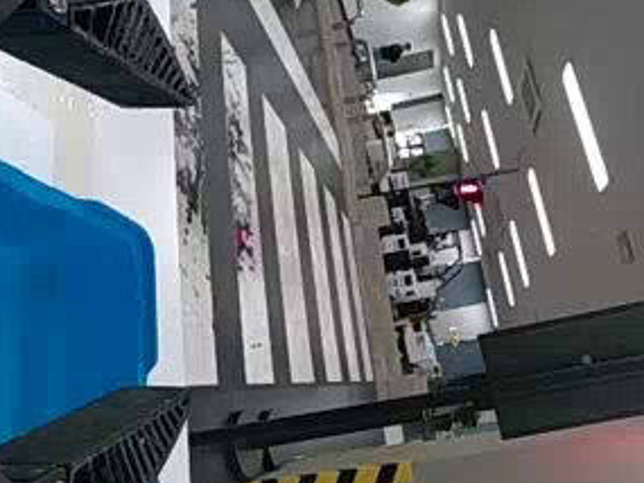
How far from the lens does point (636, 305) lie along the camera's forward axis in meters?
1.495

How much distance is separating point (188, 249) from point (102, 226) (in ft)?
6.221

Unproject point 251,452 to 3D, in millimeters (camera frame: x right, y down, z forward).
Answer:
(-330, 1018, 2393)

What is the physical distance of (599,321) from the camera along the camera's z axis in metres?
1.490

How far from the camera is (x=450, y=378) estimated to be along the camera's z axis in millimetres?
11951

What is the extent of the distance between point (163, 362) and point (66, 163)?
23.4 cm

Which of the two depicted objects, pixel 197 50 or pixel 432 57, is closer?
pixel 197 50

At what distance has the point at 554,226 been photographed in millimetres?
6037

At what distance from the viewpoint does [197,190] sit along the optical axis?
2.479m

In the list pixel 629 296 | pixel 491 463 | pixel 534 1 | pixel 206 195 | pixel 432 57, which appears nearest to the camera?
pixel 491 463

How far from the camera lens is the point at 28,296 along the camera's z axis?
1.379 feet

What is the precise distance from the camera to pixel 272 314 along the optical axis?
10.323 ft

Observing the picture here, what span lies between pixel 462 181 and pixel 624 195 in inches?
124.93

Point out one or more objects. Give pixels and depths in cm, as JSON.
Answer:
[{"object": "blue bin", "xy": [64, 303], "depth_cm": 42.8}]

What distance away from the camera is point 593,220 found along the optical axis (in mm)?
4586

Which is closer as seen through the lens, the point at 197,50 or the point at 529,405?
the point at 529,405

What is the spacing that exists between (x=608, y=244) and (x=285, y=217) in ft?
9.764

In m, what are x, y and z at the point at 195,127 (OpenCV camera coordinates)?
(-0.638, -0.585, 2.590)
